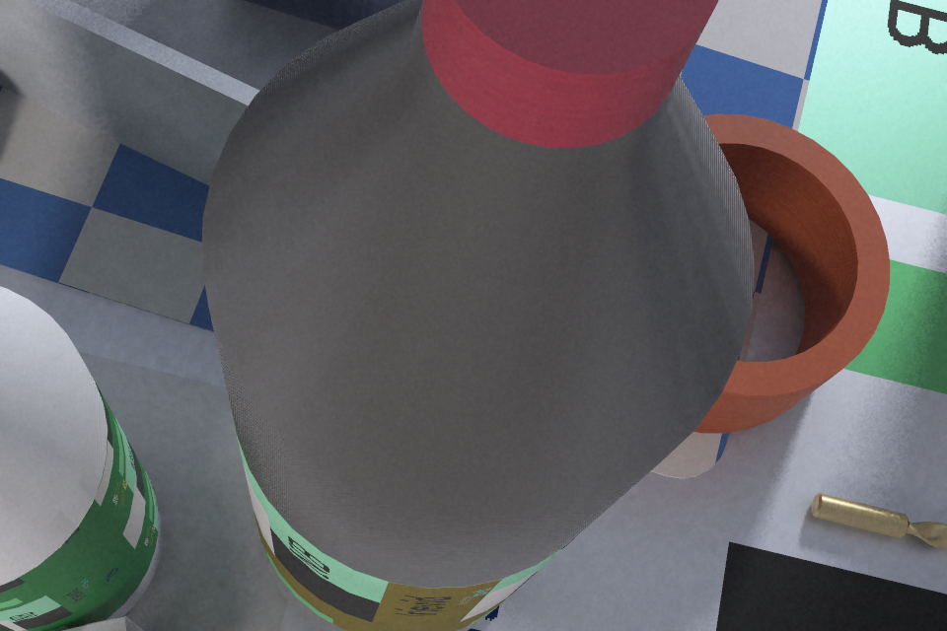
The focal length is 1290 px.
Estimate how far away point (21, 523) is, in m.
0.27
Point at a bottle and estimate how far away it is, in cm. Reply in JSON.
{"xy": [469, 294], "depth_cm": 16.1}
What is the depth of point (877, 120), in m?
0.49
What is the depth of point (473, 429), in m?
0.18
